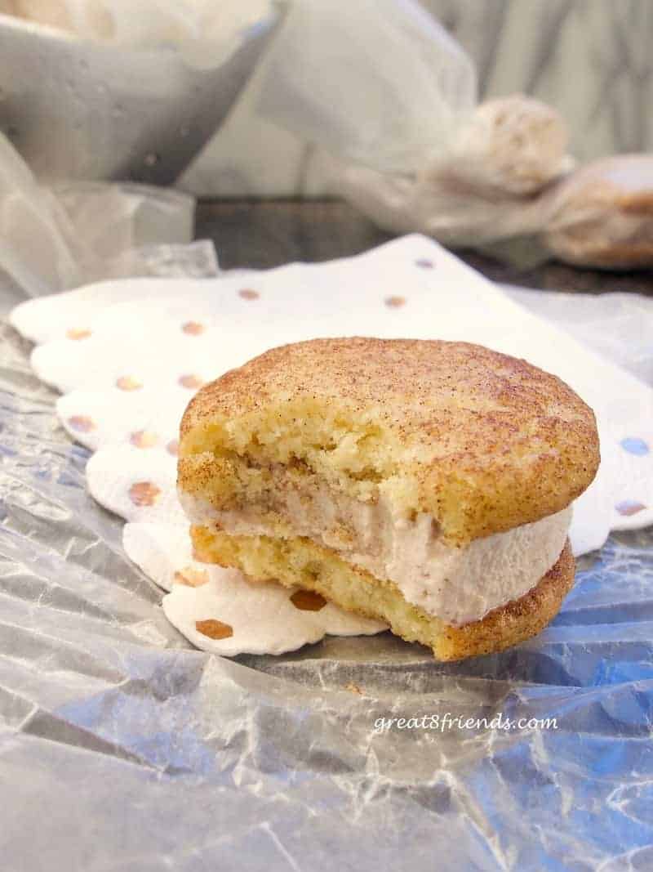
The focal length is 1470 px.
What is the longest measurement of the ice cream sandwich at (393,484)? Approx. 2.8 inches
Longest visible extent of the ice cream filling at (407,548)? Approx. 2.5 inches
